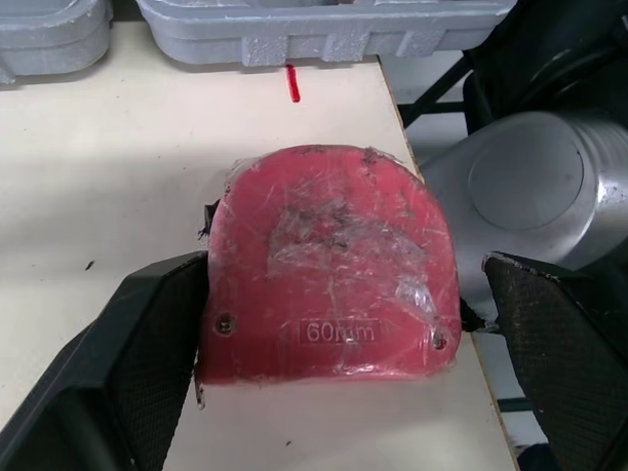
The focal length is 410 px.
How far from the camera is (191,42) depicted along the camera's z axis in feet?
0.37

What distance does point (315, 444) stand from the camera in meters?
0.09

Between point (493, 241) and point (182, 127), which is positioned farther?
point (493, 241)

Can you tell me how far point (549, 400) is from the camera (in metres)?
0.07

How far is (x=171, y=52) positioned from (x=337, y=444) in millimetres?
114

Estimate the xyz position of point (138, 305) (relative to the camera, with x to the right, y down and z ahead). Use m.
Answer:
(-0.030, 0.012, 0.067)

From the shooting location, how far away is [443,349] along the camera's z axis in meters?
0.08

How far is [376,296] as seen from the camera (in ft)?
0.28

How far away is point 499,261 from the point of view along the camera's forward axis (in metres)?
0.10

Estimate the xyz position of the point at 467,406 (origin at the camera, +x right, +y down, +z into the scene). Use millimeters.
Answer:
(36, 41, 96)

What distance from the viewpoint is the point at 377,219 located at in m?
0.09

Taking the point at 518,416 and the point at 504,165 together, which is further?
the point at 504,165

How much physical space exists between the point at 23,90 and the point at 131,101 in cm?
2.8

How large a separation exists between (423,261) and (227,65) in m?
0.09

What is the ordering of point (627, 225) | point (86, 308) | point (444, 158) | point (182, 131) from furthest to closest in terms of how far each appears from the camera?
point (444, 158) → point (627, 225) → point (182, 131) → point (86, 308)

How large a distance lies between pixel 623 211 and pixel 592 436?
146 millimetres

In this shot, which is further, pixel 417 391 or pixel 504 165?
pixel 504 165

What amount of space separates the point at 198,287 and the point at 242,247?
1.3 cm

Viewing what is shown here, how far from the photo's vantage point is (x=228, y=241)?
0.09m

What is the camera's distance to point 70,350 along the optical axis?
0.06m

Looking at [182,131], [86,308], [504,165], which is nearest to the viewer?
[86,308]

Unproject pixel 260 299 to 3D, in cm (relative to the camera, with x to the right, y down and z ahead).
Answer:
(-1.1, 1.3, 8.2)

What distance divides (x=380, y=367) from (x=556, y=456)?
0.112ft
